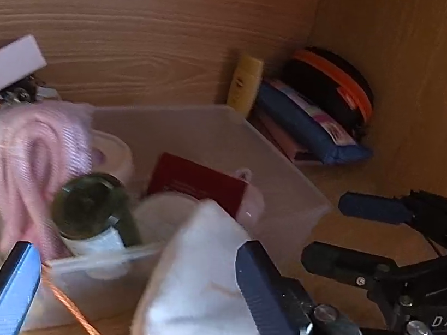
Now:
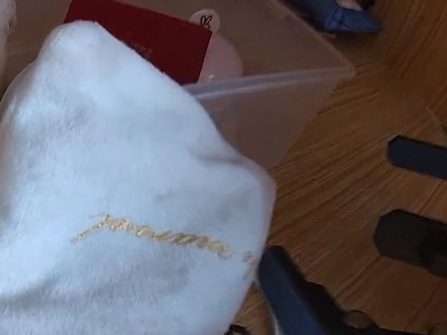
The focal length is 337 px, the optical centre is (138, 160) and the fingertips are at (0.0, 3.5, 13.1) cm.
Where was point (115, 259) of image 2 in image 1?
[215, 302]
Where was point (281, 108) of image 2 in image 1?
[286, 234]
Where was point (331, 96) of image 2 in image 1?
[318, 224]
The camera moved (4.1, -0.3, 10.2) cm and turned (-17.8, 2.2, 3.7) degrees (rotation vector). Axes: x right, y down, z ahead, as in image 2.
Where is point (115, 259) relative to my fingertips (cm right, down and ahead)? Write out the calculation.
Match in image 1: (215, 302)
Lens distortion: too large to triangulate
Depth ≈ 7.2 cm
Right of the camera = (x - centre x) · depth / focal length = (115 - 138) · 7.2 / 337 = -0.5 cm
Down from the camera = (y - centre y) · depth / focal length = (259 - 160) · 7.2 / 337 = 2.1 cm
From the fingertips = (right, down, depth) - fingertips = (-0.5, 2.1, 7.2) - (0.0, 3.5, 13.1) = (-0.5, -1.4, -5.9) cm
Between the fingers? no
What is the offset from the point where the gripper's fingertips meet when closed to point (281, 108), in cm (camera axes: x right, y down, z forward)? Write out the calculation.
Match in image 1: (286, 234)
Lens distortion: too large to triangulate
Depth ≈ 12.6 cm
Right of the camera ≈ 5.8 cm
Down from the camera ≈ -2.1 cm
From the fingertips = (right, down, depth) - fingertips = (5.8, -2.1, 12.6) - (0.0, 3.5, 13.1) = (5.8, -5.6, -0.5) cm
Between the fingers? no
